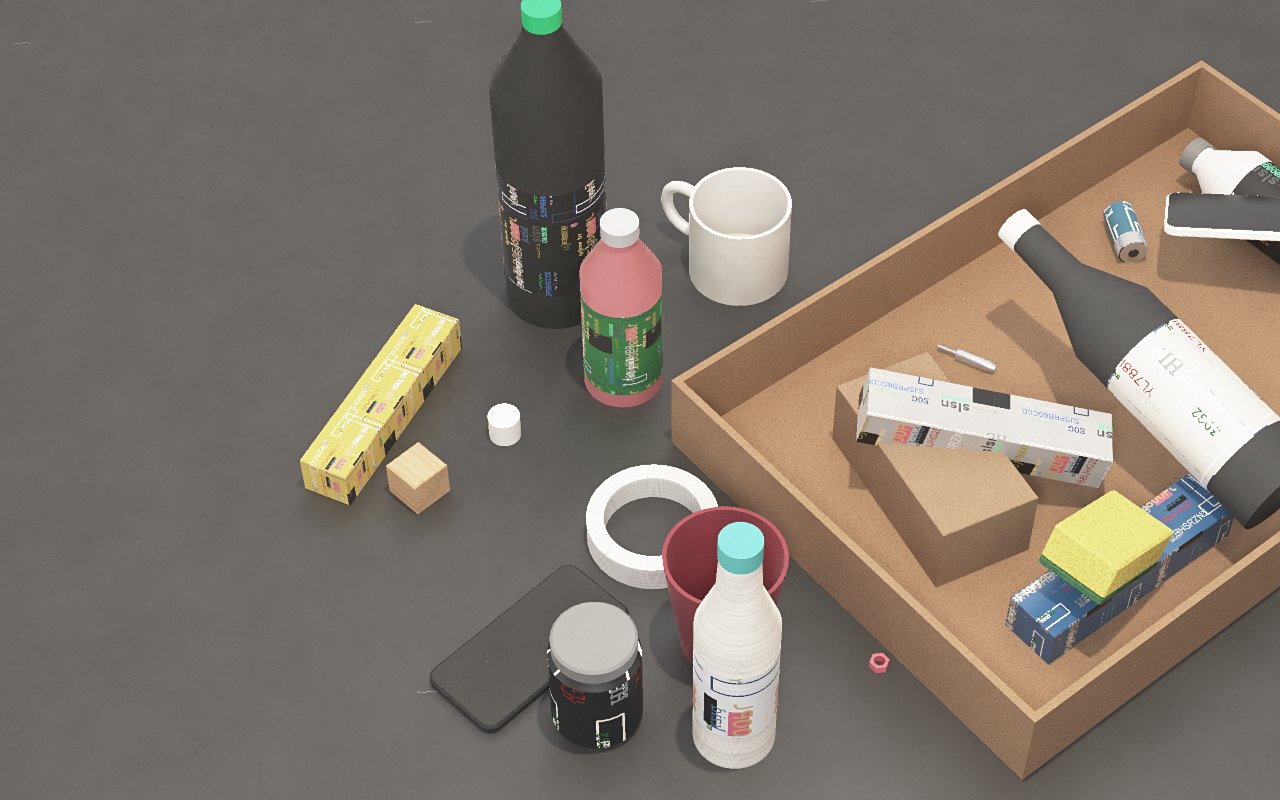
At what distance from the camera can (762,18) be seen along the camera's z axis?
2154 millimetres

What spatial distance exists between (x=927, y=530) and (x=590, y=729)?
29.8cm

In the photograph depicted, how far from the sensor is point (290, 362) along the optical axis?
1875 mm

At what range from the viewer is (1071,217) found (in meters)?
1.971

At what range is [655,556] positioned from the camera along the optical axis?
5.613 ft

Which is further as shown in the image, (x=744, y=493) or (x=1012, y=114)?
(x=1012, y=114)

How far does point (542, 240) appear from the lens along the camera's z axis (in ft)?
5.962

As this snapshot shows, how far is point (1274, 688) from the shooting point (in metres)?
1.656

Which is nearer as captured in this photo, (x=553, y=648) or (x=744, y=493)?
(x=553, y=648)

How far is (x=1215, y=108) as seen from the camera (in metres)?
2.001

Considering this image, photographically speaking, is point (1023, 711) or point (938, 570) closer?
point (1023, 711)

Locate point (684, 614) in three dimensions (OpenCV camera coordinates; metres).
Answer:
(0.032, 0.153, 1.615)

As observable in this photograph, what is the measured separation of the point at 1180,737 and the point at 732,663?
0.353m

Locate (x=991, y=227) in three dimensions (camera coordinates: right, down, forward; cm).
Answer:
(29.9, -14.7, 192.3)

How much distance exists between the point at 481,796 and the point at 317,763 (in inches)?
4.82

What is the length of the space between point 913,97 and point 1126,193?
0.220 meters

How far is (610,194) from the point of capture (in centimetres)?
200.1
